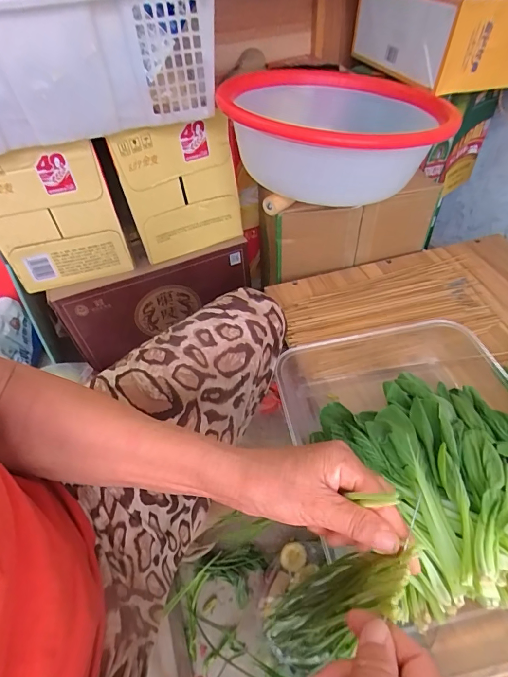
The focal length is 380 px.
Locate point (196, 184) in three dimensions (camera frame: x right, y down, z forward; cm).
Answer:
(-10.6, -28.8, 70.3)

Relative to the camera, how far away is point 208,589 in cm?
63.2

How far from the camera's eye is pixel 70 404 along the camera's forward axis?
0.944 feet

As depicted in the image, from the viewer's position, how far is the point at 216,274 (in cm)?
82.8

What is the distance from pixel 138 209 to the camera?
2.230ft

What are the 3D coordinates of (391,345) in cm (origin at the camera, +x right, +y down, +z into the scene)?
(21.1, 1.0, 58.0)

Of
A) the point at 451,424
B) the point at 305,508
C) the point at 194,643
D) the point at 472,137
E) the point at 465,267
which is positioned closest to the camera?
the point at 305,508

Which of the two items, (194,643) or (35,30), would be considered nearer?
(35,30)

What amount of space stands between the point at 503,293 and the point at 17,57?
781 mm

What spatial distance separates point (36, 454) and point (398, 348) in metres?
0.49

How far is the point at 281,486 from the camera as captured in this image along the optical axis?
25.4cm

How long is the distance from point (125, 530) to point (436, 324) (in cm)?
46.3

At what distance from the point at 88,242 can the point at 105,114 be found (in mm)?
231

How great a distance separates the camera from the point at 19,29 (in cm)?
43.4

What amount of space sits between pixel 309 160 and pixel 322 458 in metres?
0.42

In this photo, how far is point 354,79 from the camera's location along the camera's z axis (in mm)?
695

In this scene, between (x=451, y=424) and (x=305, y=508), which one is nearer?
(x=305, y=508)

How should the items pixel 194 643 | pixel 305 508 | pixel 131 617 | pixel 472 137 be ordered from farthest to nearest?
pixel 472 137
pixel 194 643
pixel 131 617
pixel 305 508

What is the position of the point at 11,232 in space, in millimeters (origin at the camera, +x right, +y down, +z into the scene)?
(-407, -178, 634)

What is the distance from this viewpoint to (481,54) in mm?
635

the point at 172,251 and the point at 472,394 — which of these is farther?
the point at 172,251

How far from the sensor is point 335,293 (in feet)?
2.17

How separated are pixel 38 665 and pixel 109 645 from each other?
9.5 centimetres
